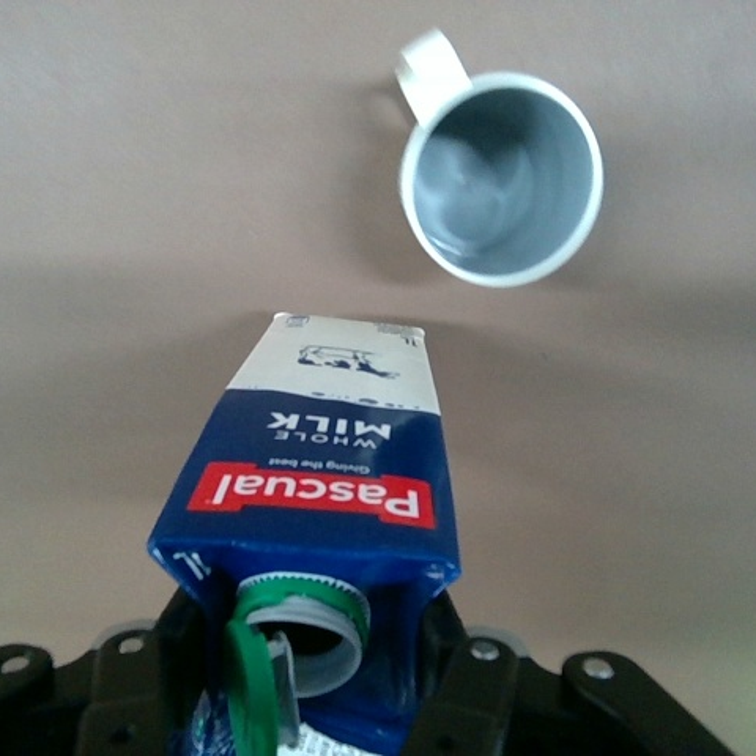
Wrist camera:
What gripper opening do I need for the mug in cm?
8.0 cm
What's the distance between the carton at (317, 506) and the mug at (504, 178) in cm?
25.7 cm
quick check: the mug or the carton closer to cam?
the carton
